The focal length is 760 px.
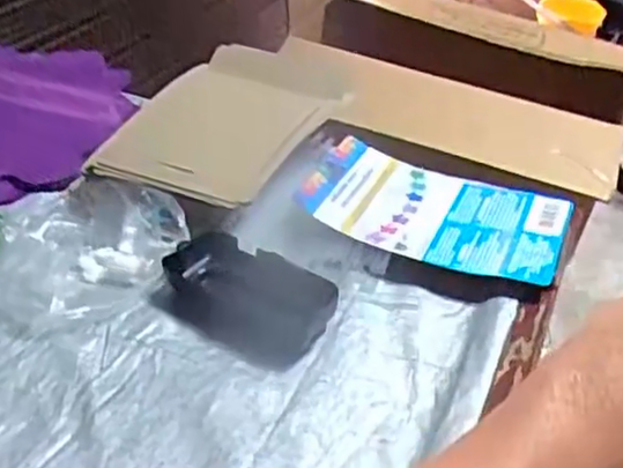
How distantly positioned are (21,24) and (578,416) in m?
1.529

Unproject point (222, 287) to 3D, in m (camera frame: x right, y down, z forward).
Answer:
(-0.057, 0.034, 0.492)

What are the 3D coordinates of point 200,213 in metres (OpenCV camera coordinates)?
(-0.074, -0.014, 0.516)

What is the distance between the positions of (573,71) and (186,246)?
3.352ft

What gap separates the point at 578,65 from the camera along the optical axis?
1.296 metres

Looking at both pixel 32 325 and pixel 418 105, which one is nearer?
pixel 32 325

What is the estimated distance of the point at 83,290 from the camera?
1.602 ft

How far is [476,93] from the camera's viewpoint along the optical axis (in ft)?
3.615

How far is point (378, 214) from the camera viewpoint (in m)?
0.533

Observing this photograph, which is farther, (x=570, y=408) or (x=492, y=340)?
(x=492, y=340)

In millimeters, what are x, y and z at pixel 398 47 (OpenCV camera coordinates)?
(163, -349, 1428)

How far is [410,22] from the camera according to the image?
4.416 feet

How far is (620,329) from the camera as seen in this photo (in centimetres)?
34.1

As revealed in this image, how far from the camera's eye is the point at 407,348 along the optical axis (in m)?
0.457

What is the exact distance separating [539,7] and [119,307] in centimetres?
193.8

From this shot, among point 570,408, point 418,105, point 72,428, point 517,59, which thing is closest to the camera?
point 570,408

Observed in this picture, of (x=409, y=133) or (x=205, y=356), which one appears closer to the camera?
(x=205, y=356)

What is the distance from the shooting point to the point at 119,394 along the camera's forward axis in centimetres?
42.6

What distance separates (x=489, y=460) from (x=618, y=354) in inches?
3.02

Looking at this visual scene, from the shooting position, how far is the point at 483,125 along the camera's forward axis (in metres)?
1.043

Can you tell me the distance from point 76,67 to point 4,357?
1.202 feet

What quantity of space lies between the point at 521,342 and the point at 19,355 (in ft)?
0.968

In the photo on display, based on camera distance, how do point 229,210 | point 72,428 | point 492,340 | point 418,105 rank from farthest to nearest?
1. point 418,105
2. point 229,210
3. point 492,340
4. point 72,428
